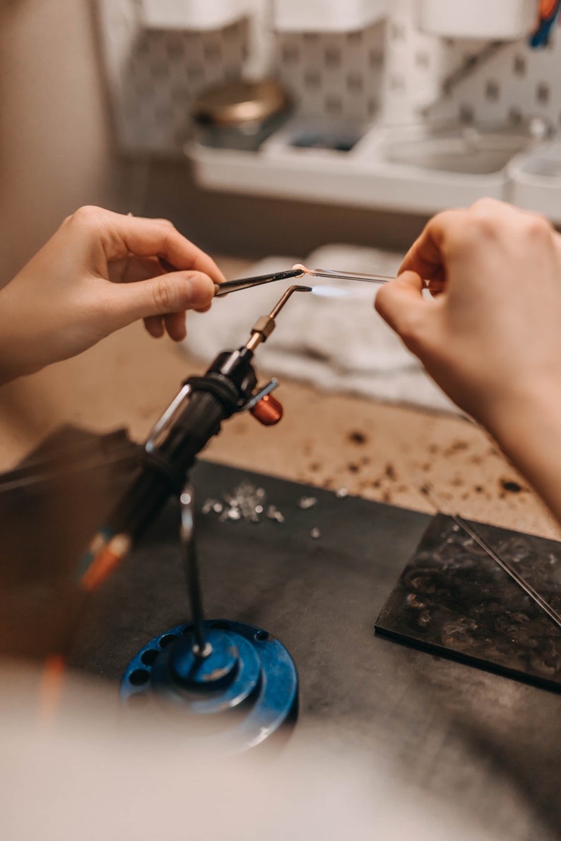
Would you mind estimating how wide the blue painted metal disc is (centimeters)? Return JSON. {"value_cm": 10.2}
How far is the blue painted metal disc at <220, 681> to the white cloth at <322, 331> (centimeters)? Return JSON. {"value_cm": 53.2}
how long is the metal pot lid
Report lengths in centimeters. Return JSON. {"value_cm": 10.6}
